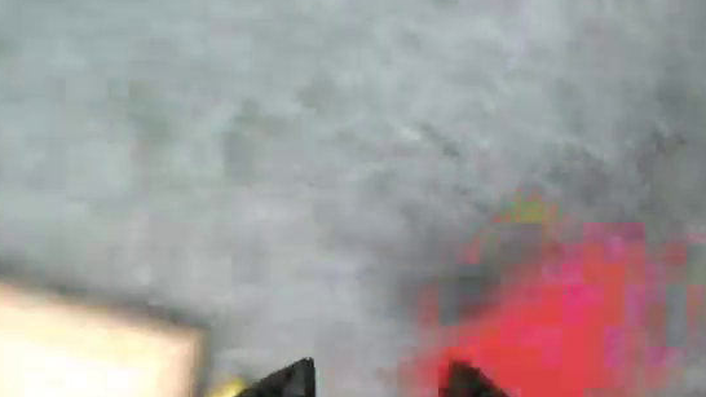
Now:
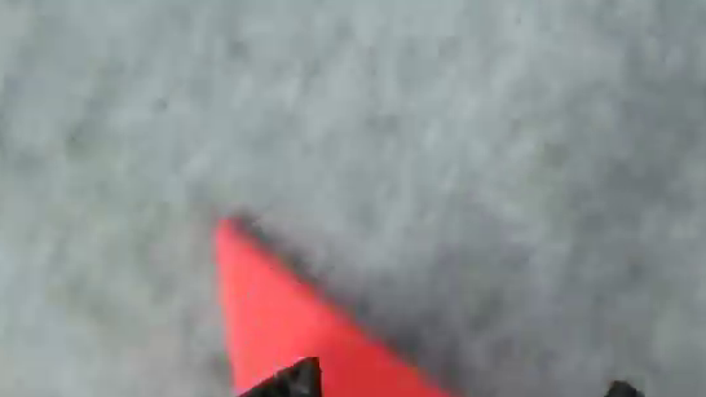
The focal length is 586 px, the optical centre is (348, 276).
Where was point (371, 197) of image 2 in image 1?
[586, 95]
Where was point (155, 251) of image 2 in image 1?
[398, 183]
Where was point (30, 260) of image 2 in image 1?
[299, 210]
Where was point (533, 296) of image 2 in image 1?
out of view
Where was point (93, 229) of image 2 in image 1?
[345, 174]
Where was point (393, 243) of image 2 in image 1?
[612, 135]
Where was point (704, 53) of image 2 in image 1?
out of view
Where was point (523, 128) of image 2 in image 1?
out of view
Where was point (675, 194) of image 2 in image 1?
out of view
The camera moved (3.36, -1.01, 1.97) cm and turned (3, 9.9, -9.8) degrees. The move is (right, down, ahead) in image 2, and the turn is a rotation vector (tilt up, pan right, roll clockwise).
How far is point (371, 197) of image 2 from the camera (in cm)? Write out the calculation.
Same point in image 1: (586, 95)
Lens distortion: small
With the camera's turn undone = (586, 95) rotated by (-3, -9.9, 9.8) degrees = (495, 169)
Disparity in x = 495 − 371 = 124 px
Pixels from centre = 495 − 348 = 147 px
Depth = (focal length × move right − pixels from centre × move ahead) ÷ disparity = (586 × 3.36 − 147 × 1.97) ÷ 124 = (1968.96 − 289.59) ÷ 124 = 1679.37 ÷ 124 = 13.5 cm
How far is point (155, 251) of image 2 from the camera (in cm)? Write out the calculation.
Same point in image 1: (398, 183)
Lens distortion: small
With the camera's turn undone = (398, 183) rotated by (-3, -9.9, 9.8) degrees = (309, 215)
Disparity in x = 309 − 155 = 154 px
Pixels from centre = 309 − 348 = -39 px
Depth = (focal length × move right − pixels from centre × move ahead) ÷ disparity = (586 × 3.36 − (-39) × 1.97) ÷ 154 = (1968.96 − (-76.83)) ÷ 154 = 2045.79 ÷ 154 = 13.3 cm
